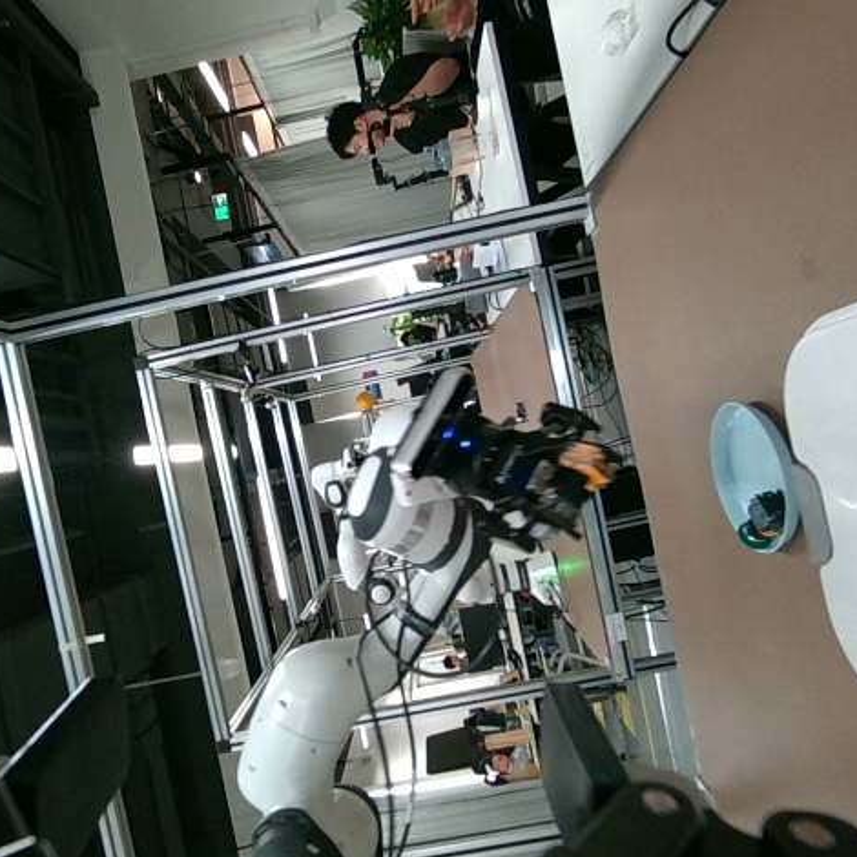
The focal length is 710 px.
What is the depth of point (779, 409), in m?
0.78
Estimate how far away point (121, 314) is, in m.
1.36
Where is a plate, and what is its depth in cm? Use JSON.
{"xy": [750, 447], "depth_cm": 84.5}
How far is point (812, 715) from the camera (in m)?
0.84
